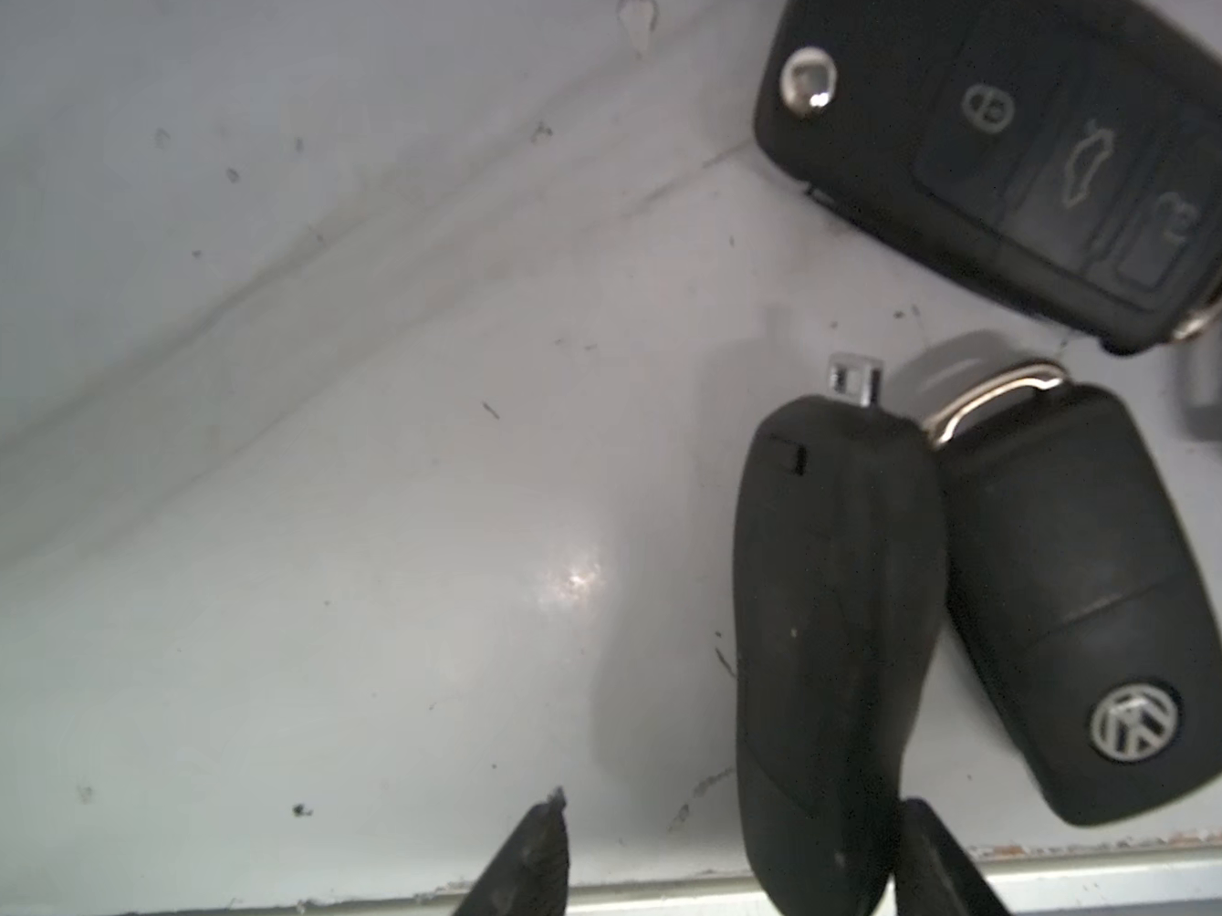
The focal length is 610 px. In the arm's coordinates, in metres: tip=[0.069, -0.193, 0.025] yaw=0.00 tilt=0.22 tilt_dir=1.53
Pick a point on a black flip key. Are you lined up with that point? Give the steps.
Black flip key: at (1083, 593)
Where the gripper would land: (702, 754)
Offset right in the picture ≈ 0.052 m
Offset up in the picture ≈ 0.036 m
Picture right, in the arm's axes = (cos(yaw), sin(yaw)) = (cos(0.00), sin(0.00)) = (1.000, 0.000)
Picture up, in the arm's axes = (-sin(yaw), cos(yaw)) = (0.000, 1.000)
Move = offset right × picture right + offset up × picture up = 0.052 × (1.000, 0.000) + 0.036 × (0.000, 1.000) = (0.052, 0.036) m
New position = tip + move = (0.069, -0.193) + (0.052, 0.036) = (0.121, -0.157) m
Distance to move = √(0.052² + 0.036²) = 0.063 m
Lined up (within 0.02 m)? 0.063 ≥ 0.02, so no
